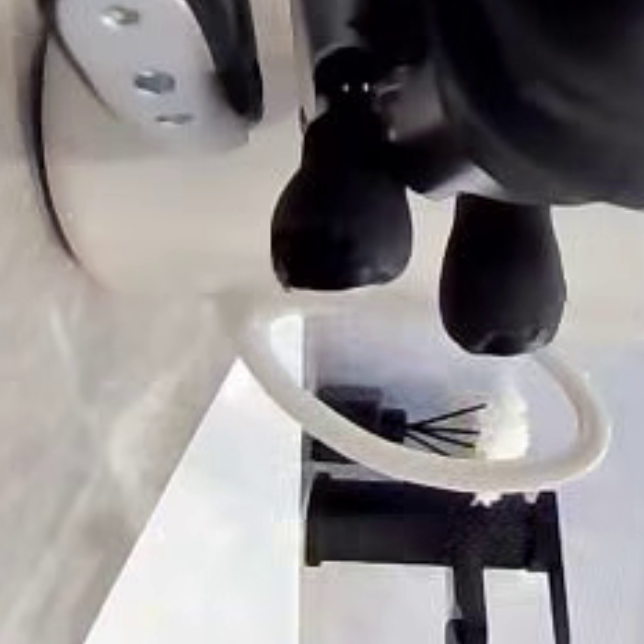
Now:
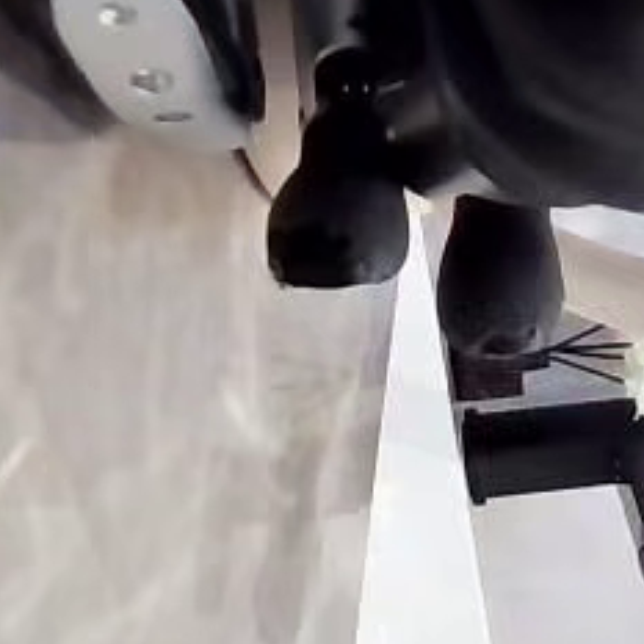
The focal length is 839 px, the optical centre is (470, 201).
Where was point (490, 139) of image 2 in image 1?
on the gripper
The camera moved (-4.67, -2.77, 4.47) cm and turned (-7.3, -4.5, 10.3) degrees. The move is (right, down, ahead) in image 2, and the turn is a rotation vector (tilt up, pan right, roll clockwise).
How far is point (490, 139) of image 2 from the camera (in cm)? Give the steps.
Same point in image 1: it moves with the camera, so can't triangulate
Depth ≈ 8.0 cm
